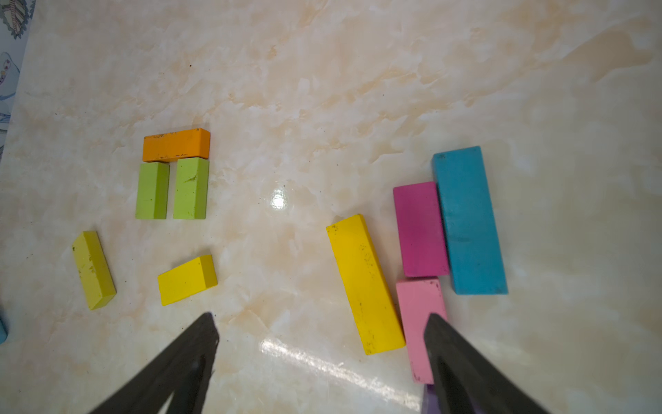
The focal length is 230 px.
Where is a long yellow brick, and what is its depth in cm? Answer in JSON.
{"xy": [364, 284], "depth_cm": 17.2}
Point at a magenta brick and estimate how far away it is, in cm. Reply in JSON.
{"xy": [419, 229], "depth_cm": 16.3}
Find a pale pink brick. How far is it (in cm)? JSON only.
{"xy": [419, 315], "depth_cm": 15.7}
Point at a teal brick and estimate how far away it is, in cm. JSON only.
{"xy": [469, 222], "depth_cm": 15.4}
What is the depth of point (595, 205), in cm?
14.6
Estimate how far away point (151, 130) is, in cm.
29.3
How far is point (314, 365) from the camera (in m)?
0.192
